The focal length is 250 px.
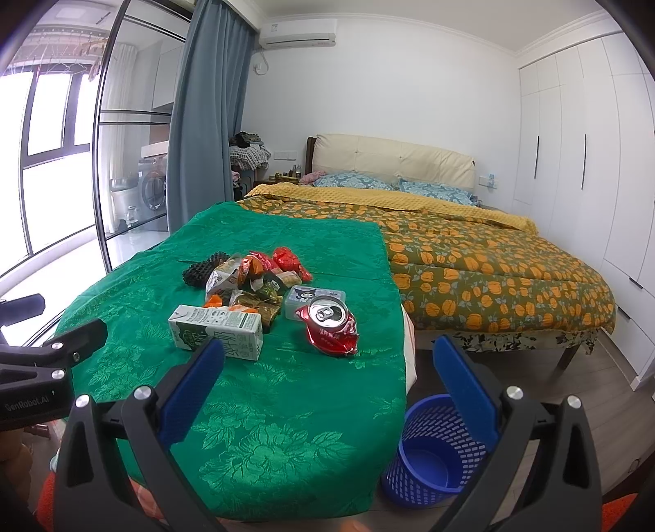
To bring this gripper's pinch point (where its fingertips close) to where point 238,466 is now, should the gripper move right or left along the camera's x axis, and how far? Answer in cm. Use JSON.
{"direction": "left", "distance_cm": 8.0}

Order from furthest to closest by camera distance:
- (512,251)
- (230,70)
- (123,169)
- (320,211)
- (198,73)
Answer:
(123,169) > (230,70) > (198,73) > (320,211) > (512,251)

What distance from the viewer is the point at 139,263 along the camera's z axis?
504 millimetres

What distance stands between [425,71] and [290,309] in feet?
9.339

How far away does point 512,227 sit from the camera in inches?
47.48

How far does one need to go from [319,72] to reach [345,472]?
2.979m

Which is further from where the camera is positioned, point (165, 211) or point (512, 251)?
point (165, 211)

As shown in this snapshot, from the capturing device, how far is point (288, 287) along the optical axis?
1.538ft

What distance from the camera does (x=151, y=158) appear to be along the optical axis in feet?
6.638

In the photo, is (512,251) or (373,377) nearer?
(373,377)

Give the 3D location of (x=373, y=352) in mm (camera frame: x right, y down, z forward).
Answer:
(61, 110, 320)

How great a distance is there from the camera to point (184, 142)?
1.503 meters

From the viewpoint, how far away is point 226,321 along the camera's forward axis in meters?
0.282

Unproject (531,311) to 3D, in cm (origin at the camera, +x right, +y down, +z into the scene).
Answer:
(62.1, 12.5, 57.0)

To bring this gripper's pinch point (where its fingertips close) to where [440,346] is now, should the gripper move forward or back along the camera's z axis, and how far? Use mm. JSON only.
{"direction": "back", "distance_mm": 24}

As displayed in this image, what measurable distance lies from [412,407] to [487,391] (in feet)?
1.602

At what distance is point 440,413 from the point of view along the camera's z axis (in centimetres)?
50.1

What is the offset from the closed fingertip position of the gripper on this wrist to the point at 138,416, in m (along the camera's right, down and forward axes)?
(-0.057, 0.007, -0.080)

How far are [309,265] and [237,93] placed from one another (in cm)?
266.1

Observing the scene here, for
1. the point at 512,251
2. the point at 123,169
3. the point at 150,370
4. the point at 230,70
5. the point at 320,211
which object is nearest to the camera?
the point at 150,370

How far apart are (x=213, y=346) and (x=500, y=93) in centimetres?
328.1

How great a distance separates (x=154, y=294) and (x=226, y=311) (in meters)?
0.226

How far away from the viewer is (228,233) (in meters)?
0.752

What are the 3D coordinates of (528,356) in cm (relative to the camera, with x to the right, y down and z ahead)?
(99.1, 42.3, 89.0)

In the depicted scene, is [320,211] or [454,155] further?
[454,155]

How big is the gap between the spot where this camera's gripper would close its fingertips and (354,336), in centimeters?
19.1

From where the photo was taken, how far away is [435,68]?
1.840 m
